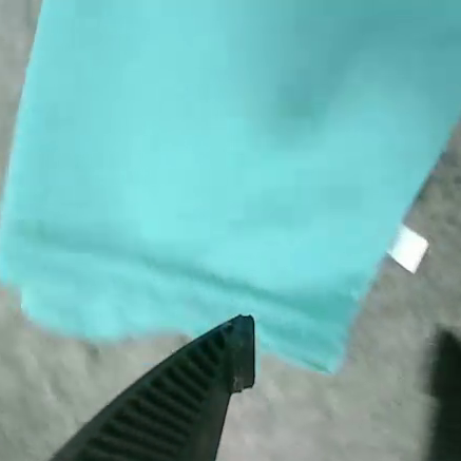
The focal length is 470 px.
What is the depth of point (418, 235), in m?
0.204
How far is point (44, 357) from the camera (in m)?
0.237
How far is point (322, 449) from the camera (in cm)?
24.8
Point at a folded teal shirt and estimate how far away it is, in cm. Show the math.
Pixel: (247, 158)
Endpoints: (15, 132), (420, 186)
Span in the image = sqrt((420 - 15)^2 + (186 - 132)^2) = 409 px
Real span: about 16.9 cm
Distance from the camera = focal length * real span / span in the image = 470 * 16.9 / 409 = 19.4 cm
